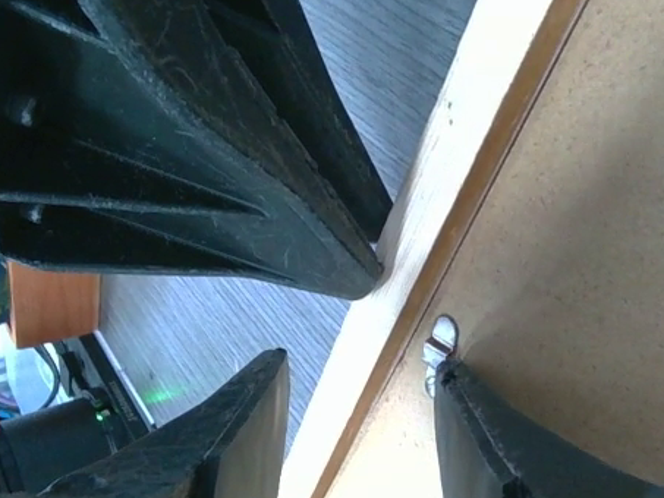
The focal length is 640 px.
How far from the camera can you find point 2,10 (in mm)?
84

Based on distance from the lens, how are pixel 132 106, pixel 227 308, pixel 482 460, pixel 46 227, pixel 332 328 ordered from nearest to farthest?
pixel 482 460 → pixel 132 106 → pixel 46 227 → pixel 332 328 → pixel 227 308

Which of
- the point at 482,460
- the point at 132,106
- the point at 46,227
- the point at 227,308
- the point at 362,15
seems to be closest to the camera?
the point at 482,460

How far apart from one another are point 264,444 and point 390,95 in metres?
0.10

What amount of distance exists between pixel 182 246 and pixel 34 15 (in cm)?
6.3

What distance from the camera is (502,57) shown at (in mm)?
114

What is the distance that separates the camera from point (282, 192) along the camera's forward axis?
11.6 centimetres

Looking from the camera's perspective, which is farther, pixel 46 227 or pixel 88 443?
pixel 88 443

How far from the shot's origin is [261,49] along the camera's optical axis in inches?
4.52

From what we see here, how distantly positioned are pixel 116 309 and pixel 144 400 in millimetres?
55

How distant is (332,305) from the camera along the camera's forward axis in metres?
0.20

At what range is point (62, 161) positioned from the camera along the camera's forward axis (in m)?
0.12

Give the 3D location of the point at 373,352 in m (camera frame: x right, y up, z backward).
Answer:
(0.011, -0.026, -0.158)

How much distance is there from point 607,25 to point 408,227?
56 mm

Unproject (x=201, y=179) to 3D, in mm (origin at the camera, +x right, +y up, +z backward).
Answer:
(-24, 13, -120)

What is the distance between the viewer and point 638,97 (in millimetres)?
102

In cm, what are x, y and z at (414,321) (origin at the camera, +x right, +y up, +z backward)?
(2.0, -1.8, -15.2)

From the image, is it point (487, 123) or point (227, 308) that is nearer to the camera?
point (487, 123)

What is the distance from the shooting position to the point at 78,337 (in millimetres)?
414

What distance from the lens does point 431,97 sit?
154 millimetres

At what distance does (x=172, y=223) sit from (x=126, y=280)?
0.757 ft

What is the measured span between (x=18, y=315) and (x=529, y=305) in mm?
315

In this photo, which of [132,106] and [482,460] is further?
[132,106]
